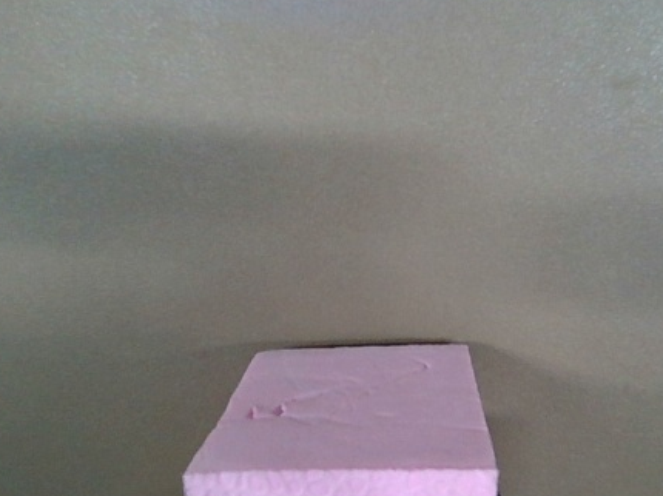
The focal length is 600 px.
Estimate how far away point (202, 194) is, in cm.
17.3
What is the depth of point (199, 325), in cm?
18.3
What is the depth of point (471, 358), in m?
0.17
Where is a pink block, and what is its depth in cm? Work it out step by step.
Location: (339, 487)
Endpoints: (185, 492), (497, 492)
Size in the image = 497 - 185 = 312 px
Physical size: about 5.9 cm
Depth = focal length * physical size / size in the image = 600 * 5.9 / 312 = 11.3 cm
